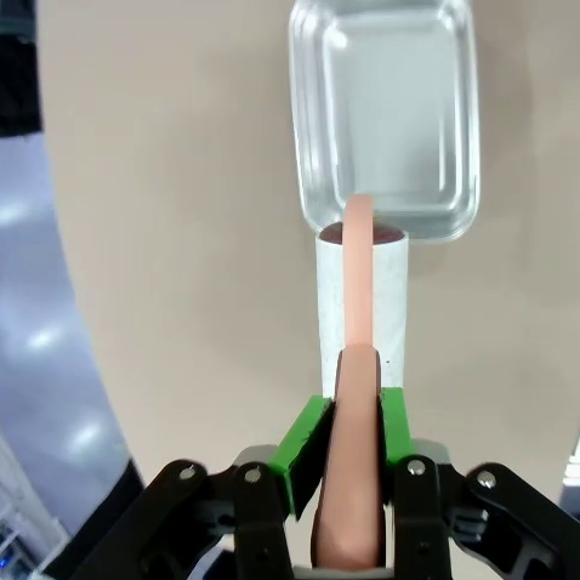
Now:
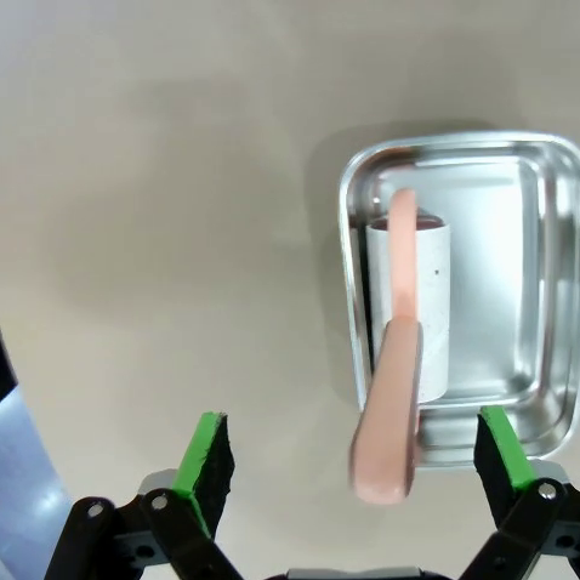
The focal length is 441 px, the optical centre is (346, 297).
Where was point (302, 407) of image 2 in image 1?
[273, 217]
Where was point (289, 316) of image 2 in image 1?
[265, 141]
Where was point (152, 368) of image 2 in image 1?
[164, 193]
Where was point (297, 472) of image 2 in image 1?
[268, 282]
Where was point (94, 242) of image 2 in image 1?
[131, 99]
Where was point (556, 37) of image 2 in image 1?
out of view
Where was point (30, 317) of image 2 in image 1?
[77, 166]
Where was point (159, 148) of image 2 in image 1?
[182, 29]
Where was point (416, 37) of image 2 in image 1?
out of view
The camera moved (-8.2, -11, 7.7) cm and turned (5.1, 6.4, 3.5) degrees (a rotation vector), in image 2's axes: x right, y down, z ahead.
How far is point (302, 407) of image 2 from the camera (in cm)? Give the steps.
Match in image 1: (273, 217)
Lens distortion: small
Corrected for the turn = (273, 217) rotated by (-5.1, -6.4, -3.5) degrees = (219, 262)
Parallax in y = 262 − 407 = -145 px
Pixels from centre = 262 − 297 = -35 px
Depth = (focal length × move down − pixels from centre × move ahead) ÷ parallax = (441 × (-11) − (-35) × 7.7) ÷ (-145) = (-4851 − (-269.5)) ÷ (-145) = -4581.5 ÷ (-145) = 31.6 cm
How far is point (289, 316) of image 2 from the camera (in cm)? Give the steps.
Match in image 1: (265, 141)
Lens distortion: too large to triangulate
Depth by eye ≈ 28.8 cm
